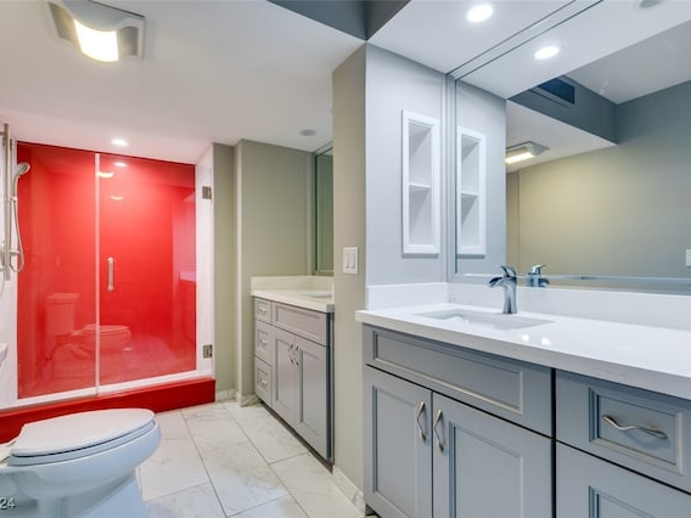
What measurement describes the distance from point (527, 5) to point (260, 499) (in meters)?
2.37

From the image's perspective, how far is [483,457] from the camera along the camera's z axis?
1.02m

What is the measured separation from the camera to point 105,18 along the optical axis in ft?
4.32

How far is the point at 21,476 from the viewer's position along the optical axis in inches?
45.8

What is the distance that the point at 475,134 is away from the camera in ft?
5.91

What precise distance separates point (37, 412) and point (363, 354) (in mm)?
2290

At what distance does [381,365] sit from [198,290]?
2.41 metres

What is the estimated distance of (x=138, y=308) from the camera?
3179mm

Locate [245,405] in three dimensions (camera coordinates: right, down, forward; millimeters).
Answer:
(-791, 1151, 2706)

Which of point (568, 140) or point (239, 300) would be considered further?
point (239, 300)

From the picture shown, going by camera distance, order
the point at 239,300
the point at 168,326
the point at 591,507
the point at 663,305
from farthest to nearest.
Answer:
the point at 168,326, the point at 239,300, the point at 663,305, the point at 591,507

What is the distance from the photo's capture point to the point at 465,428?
107cm

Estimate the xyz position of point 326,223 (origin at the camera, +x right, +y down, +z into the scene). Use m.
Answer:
(-0.16, -0.30, 2.88)

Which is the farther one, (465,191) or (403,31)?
(465,191)

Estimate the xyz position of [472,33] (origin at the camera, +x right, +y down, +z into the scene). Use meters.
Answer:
(0.54, -0.96, 1.49)

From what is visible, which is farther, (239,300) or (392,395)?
(239,300)

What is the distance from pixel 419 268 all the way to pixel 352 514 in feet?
3.71

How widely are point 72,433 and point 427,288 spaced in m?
1.59

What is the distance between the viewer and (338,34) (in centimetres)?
147

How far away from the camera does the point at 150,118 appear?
227 cm

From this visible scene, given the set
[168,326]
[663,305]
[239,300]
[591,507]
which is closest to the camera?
[591,507]

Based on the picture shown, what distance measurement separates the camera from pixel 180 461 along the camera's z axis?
194 cm

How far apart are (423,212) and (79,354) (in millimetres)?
3069
